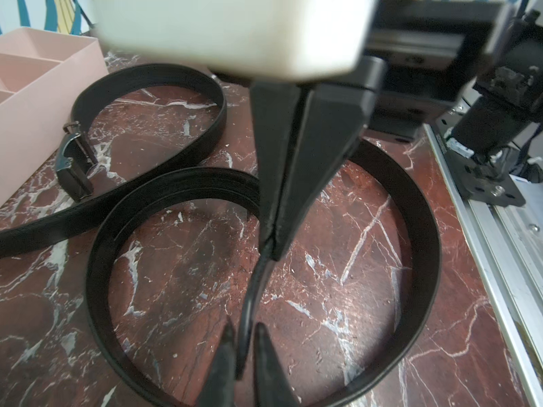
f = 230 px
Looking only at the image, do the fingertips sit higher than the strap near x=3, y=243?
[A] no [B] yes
A
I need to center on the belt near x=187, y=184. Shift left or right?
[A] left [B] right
A
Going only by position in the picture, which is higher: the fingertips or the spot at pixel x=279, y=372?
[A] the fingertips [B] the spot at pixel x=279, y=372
A
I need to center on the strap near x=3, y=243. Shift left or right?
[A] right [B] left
B
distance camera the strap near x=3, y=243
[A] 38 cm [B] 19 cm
B
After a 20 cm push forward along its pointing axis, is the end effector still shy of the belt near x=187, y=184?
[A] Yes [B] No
B
